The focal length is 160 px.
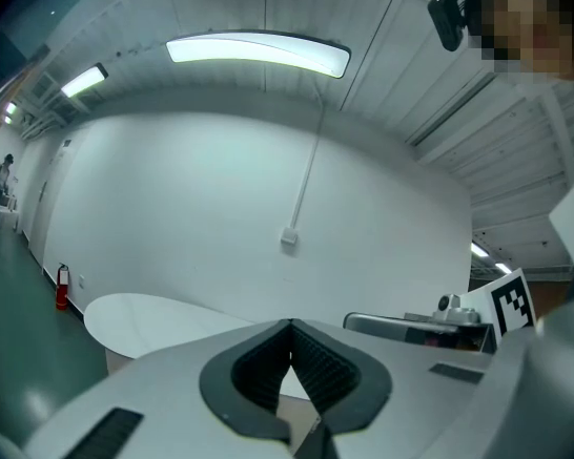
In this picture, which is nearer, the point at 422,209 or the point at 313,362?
the point at 313,362

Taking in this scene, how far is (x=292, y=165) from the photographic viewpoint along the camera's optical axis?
1.09 metres

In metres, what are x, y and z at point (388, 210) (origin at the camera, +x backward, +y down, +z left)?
(-1.100, -0.157, -0.782)

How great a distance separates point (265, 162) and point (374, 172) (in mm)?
858

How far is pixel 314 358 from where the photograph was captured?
7.1 cm

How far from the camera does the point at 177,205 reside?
0.97 metres

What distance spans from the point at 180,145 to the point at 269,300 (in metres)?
1.35

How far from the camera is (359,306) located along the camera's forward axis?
93.4 centimetres

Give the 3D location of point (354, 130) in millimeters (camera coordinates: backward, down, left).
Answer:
(-1223, -882, -587)

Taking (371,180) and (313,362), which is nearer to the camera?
(313,362)

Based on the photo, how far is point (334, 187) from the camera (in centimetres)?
108.6

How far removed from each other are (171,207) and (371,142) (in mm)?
1673

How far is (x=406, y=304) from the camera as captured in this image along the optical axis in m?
0.97

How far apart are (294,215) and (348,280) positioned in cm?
55.5

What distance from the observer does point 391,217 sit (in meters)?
1.09

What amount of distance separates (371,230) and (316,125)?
0.95m

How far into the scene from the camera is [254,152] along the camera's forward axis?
42.90 inches

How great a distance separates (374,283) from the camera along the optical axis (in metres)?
0.98

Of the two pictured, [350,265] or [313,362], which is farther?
[350,265]

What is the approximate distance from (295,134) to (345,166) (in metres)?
0.45

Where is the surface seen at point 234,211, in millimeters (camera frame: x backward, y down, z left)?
(-992, -117, 333)
